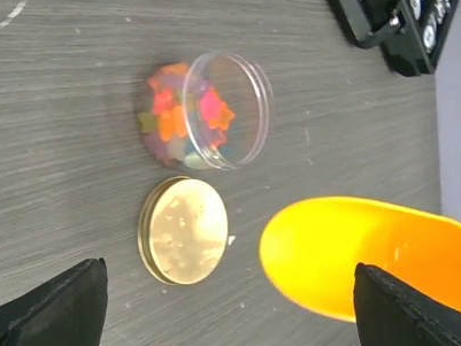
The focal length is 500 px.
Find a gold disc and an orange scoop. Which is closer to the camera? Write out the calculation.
Gold disc: at (184, 212), depth: about 38.1 cm
Orange scoop: at (327, 235), depth: about 23.0 cm
Depths: 23.0 < 38.1
Answer: orange scoop
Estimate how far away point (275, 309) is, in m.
0.49
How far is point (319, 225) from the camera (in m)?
0.23
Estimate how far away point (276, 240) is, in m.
0.23
